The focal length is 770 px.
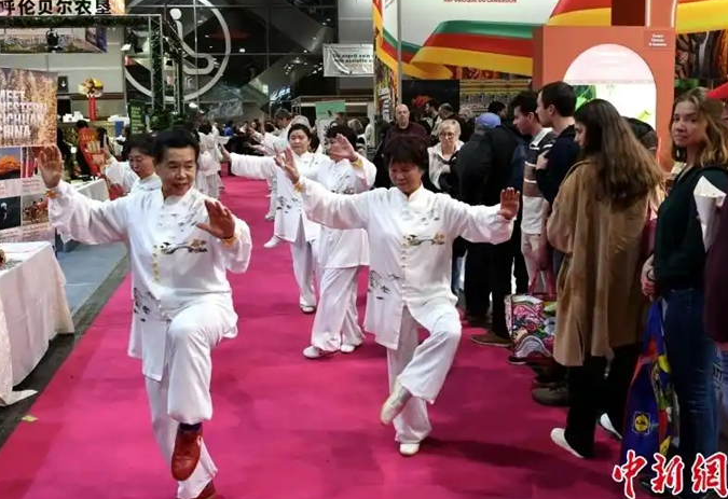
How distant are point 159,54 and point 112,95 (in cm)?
1292

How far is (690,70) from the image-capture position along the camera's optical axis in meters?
12.9

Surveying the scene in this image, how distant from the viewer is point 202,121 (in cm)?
1395

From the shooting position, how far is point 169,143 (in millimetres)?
2896

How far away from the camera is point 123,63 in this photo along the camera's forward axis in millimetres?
17227

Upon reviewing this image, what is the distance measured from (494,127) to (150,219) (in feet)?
9.05

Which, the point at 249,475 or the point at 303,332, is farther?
the point at 303,332

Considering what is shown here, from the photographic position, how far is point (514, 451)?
3.57m

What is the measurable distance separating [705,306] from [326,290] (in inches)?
130

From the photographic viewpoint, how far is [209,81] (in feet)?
77.2

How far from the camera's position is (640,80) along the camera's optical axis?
6.78 metres

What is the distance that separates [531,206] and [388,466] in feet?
6.20

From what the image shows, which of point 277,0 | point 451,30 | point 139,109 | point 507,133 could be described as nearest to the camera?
point 507,133

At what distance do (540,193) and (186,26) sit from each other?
66.6ft

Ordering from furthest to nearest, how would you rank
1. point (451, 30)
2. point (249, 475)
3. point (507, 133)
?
point (451, 30), point (507, 133), point (249, 475)

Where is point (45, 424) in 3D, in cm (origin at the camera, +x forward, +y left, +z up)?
(397, 165, -91)

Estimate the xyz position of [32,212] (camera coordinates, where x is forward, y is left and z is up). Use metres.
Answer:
(5.08, 2.21, 0.24)

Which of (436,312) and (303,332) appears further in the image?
(303,332)

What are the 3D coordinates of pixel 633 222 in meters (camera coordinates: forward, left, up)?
(3.13, -1.09, 0.11)

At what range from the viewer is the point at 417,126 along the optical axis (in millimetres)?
6372

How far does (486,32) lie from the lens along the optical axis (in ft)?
41.0

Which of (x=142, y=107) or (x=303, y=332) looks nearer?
(x=303, y=332)

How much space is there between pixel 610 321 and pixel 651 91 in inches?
170
